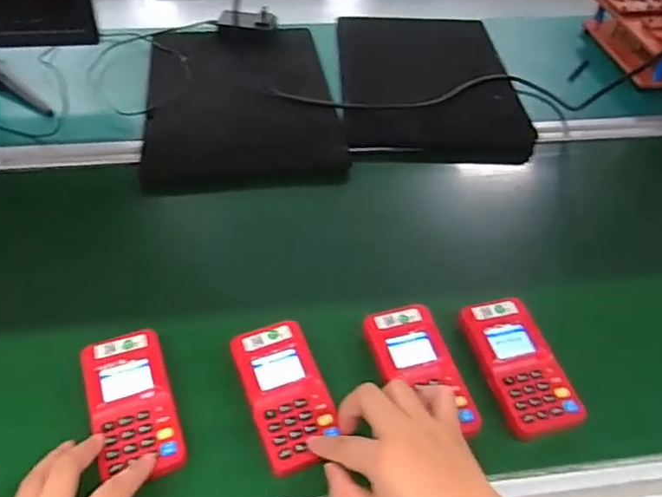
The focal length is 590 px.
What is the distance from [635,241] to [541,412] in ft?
2.739

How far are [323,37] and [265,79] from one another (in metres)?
0.252

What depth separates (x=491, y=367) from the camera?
0.525 m

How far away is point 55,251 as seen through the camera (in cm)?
70.2

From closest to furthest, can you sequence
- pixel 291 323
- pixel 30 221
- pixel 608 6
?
pixel 291 323
pixel 30 221
pixel 608 6

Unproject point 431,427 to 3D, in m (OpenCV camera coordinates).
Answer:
(0.071, 0.125, 0.431)

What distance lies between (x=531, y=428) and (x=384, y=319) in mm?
147

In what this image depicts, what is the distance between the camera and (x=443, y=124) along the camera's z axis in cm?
76.9

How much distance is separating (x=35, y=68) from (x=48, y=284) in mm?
312

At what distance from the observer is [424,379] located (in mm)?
515

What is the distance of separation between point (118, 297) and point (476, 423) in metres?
0.441

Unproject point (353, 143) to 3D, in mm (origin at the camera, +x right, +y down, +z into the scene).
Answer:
(27, -133, 732)

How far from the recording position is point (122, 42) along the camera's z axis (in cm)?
85.8

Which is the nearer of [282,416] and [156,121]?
[282,416]

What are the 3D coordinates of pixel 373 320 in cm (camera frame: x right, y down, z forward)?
(3.8, 6.3, 54.0)

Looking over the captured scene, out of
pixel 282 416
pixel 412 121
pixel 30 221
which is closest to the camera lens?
pixel 282 416

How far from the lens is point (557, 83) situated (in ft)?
2.877

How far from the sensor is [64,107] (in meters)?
0.730

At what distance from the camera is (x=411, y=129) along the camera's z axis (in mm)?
757

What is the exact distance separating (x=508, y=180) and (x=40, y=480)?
58.7cm

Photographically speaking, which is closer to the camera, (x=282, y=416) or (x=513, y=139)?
(x=282, y=416)

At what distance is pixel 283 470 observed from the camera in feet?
1.500

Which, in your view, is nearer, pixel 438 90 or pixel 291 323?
pixel 291 323
